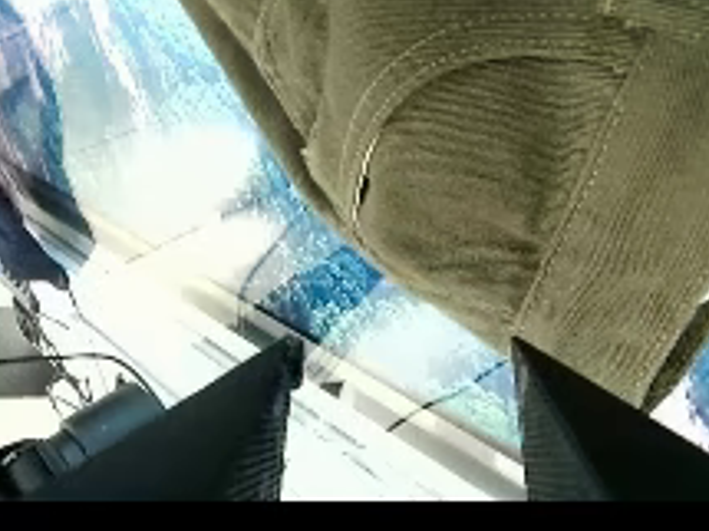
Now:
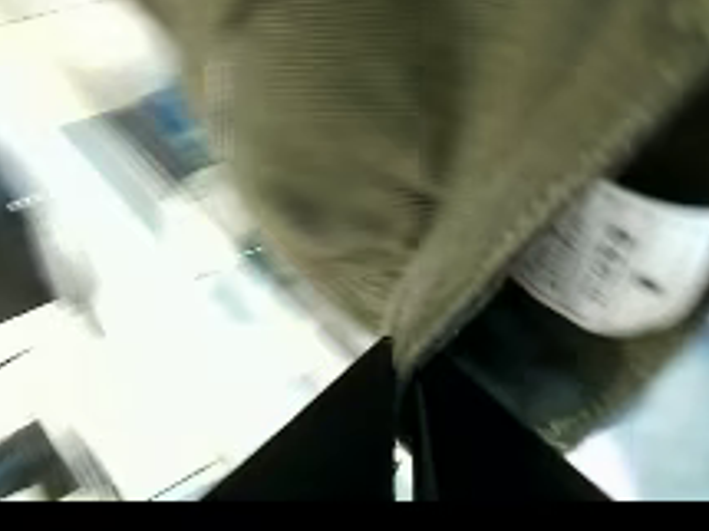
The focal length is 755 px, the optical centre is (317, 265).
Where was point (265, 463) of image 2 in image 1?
on the gripper
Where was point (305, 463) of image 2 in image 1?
on the gripper
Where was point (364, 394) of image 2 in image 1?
on the gripper
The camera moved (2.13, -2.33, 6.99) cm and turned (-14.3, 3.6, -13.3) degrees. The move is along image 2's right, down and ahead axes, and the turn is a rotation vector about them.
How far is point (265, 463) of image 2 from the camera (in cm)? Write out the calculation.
In image 1: it moves with the camera, so can't triangulate
Depth by eye ≈ 10.7 cm
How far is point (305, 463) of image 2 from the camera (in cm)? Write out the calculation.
In image 1: it moves with the camera, so can't triangulate
Depth by eye ≈ 10.7 cm
